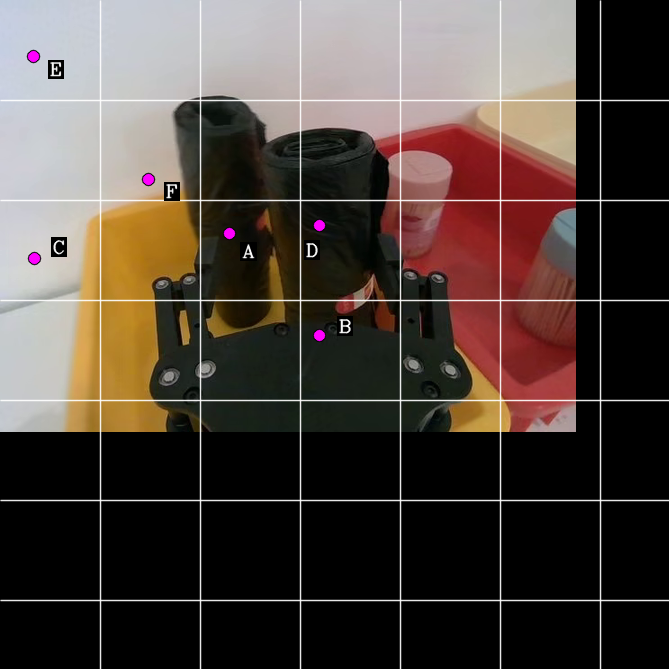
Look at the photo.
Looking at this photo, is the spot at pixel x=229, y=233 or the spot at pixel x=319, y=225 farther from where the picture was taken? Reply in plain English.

Comparing the spot at pixel x=319, y=225 and the spot at pixel x=229, y=233, the more distant object is the spot at pixel x=229, y=233.

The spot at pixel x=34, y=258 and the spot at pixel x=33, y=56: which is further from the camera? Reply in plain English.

Of the spot at pixel x=34, y=258 and the spot at pixel x=33, y=56, the one with the larger depth is the spot at pixel x=34, y=258.

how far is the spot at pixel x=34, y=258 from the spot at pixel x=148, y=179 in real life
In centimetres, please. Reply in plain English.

The distance of the spot at pixel x=148, y=179 from the spot at pixel x=34, y=258 is about 10.8 cm.

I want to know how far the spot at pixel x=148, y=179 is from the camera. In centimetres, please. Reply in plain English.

The spot at pixel x=148, y=179 is at a depth of 27.3 cm.

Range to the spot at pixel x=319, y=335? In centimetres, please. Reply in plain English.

The range from the camera to the spot at pixel x=319, y=335 is 11.4 cm.

